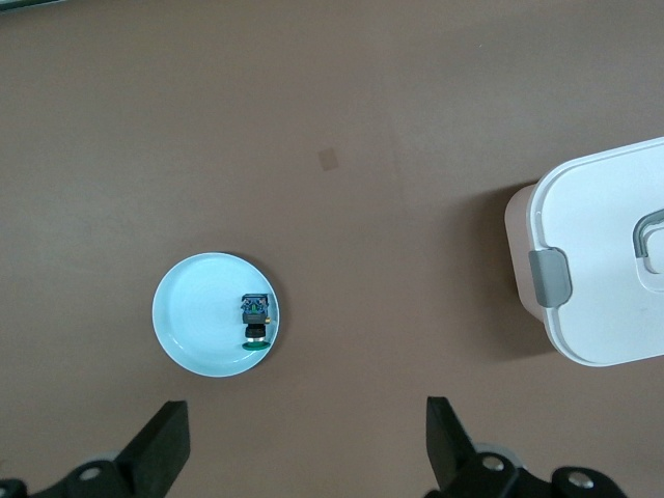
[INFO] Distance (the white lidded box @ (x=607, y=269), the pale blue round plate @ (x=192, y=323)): 54.4 cm.
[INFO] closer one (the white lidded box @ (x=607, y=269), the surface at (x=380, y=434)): The white lidded box @ (x=607, y=269).
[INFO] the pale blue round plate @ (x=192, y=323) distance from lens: 60.0 cm.
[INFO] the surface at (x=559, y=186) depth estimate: 42.8 cm.
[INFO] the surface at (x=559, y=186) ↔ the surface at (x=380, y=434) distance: 43.4 cm.
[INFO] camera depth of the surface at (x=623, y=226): 43.0 cm.
